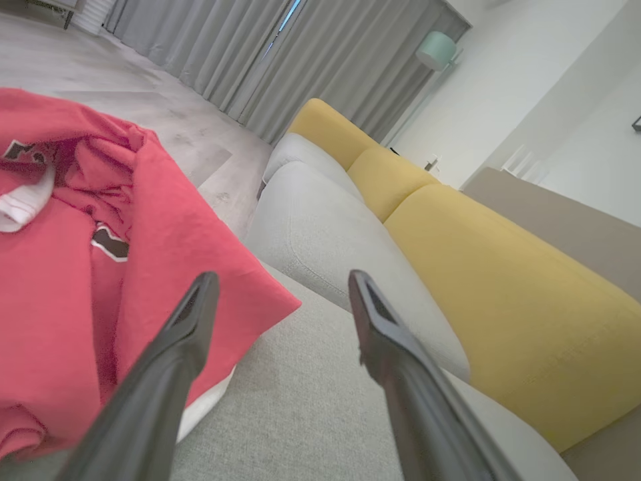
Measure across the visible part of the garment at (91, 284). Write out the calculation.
Physical size: about 18.7 cm
Endpoints: (63, 448), (121, 120)
Size in pixels = sqrt((121 - 63)^2 + (448 - 120)^2) = 333 px
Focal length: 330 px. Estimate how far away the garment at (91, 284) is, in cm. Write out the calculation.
Depth = focal length * physical size / size in pixels = 330 * 18.7 / 333 = 18.5 cm
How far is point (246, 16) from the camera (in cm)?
301.1
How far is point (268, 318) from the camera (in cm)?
24.3
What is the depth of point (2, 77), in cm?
117.3
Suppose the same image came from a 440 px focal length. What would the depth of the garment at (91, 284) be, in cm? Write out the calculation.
Depth = focal length * physical size / size in pixels = 440 * 18.7 / 333 = 24.7 cm
